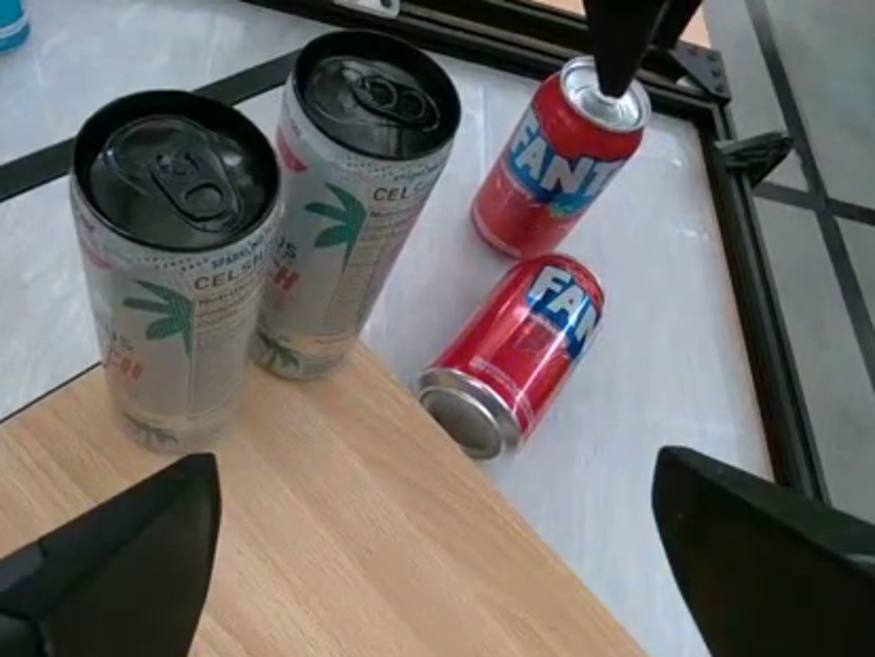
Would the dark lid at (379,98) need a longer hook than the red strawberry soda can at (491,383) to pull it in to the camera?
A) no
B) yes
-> A) no
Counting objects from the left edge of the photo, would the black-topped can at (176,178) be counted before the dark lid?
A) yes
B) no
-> A) yes
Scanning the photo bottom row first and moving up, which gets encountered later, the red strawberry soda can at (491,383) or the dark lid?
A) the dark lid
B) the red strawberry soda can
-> A) the dark lid
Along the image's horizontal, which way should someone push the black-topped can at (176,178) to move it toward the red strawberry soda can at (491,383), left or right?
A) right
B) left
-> A) right
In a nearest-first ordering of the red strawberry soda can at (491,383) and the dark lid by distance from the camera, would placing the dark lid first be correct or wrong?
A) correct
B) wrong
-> A) correct
